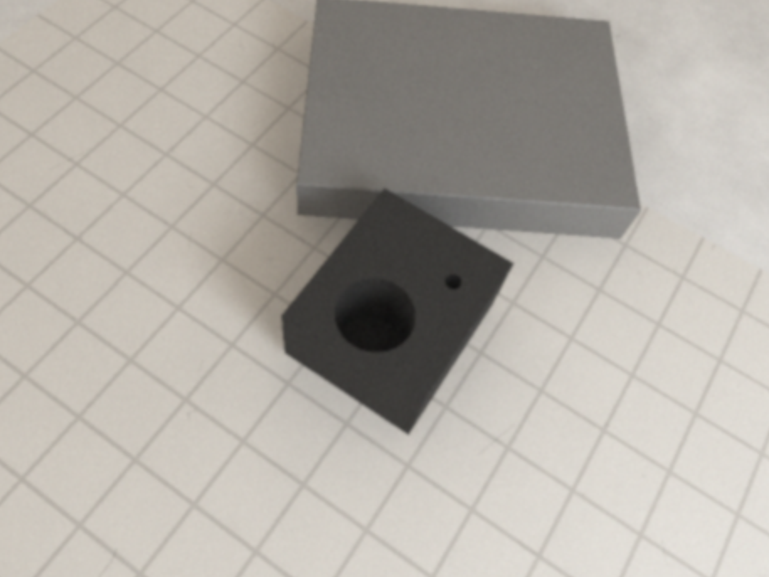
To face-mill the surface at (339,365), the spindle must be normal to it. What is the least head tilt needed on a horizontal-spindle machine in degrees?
0
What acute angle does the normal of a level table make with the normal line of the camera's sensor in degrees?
28
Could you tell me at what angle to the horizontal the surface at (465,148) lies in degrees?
0
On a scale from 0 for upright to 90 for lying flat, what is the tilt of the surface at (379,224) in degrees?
90
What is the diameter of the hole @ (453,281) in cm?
0.8
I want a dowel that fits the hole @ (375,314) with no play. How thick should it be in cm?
3.5
